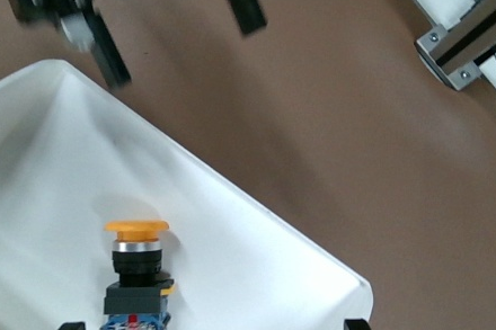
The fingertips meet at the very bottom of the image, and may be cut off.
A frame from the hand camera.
> Based on the wrist camera, what up or down move of the end effector aligns it with the orange cap @ <130, 230> in centimeters?
up: 1.3 centimeters
> Would the gripper have to move left or right to meet the orange cap @ <130, 230>?
1. right
2. left
2. left
